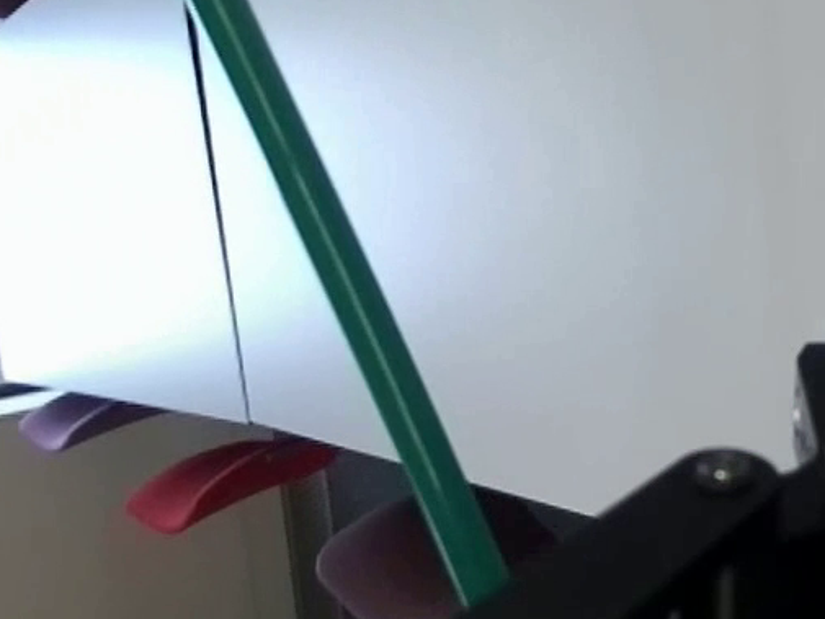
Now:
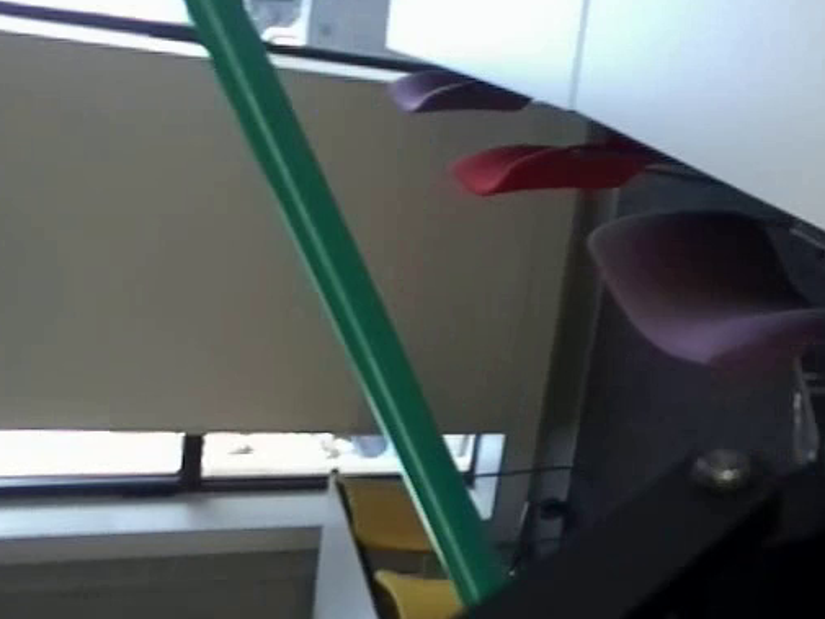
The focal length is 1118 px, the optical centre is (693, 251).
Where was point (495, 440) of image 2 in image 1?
out of view
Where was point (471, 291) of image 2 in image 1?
[187, 602]
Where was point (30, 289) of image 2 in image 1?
out of view
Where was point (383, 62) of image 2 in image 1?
[4, 392]
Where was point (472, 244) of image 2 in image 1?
[173, 550]
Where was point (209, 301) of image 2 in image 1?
out of view
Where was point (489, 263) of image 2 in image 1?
[199, 564]
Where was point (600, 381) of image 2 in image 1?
out of view
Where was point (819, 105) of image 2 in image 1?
[534, 382]
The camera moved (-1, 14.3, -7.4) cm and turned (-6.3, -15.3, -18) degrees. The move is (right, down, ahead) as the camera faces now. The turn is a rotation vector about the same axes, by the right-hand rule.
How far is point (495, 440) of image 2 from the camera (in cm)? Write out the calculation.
In image 1: out of view, so can't triangulate
Estimated depth ≈ 371.0 cm
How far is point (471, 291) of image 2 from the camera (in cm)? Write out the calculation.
In image 1: (187, 602)
Lens distortion: small
Corrected for the turn = (187, 602) rotated by (6.3, 15.3, 18) degrees = (463, 338)
Parallax in y = 338 - 291 = 47 px
Pixels from centre = 338 - 251 = 87 px
Depth = (focal length * move down - pixels from centre * move ahead) / parallax = (1118 * 14.3 - 87 * (-7.4)) / 47 = (15987.4 - (-643.8)) / 47 = 16631.2 / 47 = 353.9 cm
